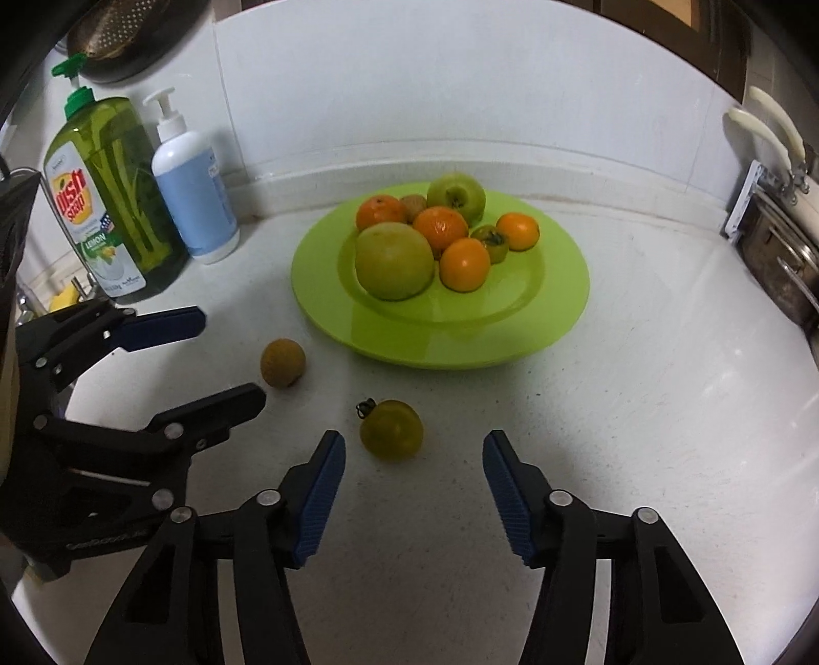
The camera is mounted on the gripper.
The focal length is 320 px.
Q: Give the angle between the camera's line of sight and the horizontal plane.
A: 50 degrees.
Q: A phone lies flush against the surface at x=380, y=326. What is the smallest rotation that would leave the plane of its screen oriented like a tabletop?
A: 17 degrees.
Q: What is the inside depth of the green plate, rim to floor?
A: 1.4 cm.
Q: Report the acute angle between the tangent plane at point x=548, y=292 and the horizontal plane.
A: 18 degrees.
